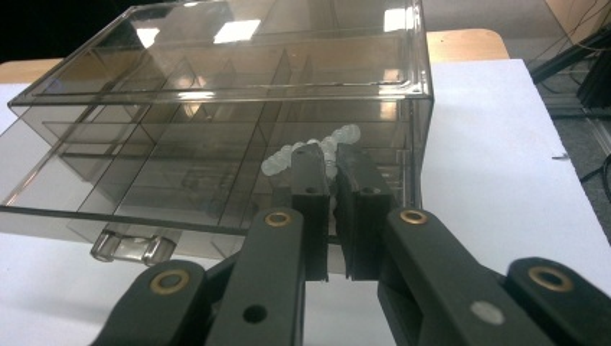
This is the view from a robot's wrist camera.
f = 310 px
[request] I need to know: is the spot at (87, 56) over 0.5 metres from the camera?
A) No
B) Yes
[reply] A)
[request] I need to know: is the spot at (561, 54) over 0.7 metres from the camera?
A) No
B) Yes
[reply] B)
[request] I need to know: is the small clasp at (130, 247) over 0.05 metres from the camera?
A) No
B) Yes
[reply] B)
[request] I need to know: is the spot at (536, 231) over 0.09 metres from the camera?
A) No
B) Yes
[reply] B)
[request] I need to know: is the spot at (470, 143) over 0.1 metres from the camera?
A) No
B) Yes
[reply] B)
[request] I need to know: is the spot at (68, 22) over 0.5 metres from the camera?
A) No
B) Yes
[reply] B)
